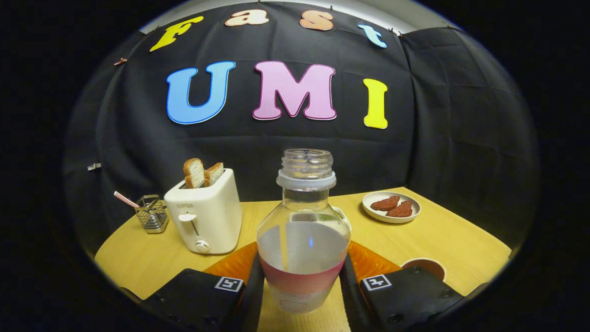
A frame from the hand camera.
| the toaster at (206, 214) depth (from camera) | 9.6 inches |
| sensor-to-plate at (391, 206) distance | 17.7 inches |
| the bottle at (303, 236) camera range | 3.4 inches |
| farther target (the spot at pixel (288, 86), the spot at pixel (430, 129)) | The spot at pixel (430, 129) |
| the spot at pixel (415, 210) depth estimate | 15.9 inches |
